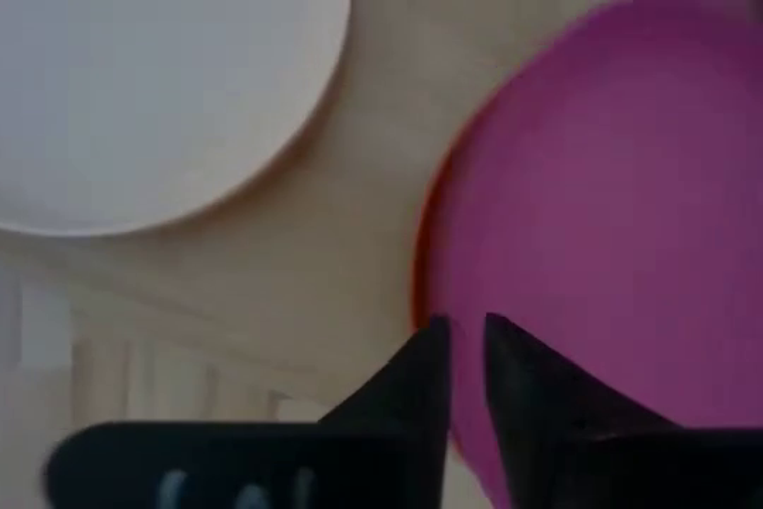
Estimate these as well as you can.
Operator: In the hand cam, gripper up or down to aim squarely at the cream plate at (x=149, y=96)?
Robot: up
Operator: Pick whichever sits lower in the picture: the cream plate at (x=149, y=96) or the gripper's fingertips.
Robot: the gripper's fingertips
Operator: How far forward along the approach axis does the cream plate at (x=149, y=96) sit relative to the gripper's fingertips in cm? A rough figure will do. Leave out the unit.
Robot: 8
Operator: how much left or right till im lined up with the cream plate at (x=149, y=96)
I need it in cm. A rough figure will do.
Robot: left 11
